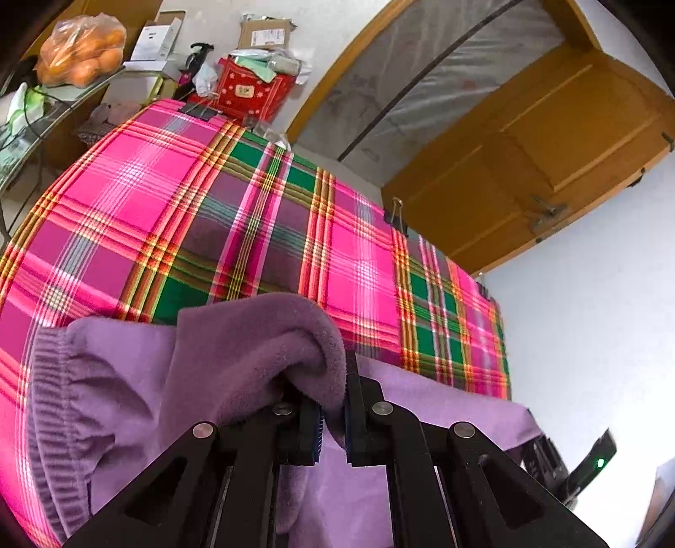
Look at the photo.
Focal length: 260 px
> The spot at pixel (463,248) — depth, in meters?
1.002 m
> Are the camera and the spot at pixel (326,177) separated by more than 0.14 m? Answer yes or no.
Yes
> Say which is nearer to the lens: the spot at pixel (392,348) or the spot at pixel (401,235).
The spot at pixel (392,348)
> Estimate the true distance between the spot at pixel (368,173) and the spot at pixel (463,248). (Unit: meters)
1.041 m
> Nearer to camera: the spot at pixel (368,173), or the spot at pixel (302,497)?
The spot at pixel (302,497)
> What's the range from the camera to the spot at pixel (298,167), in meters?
0.306 m
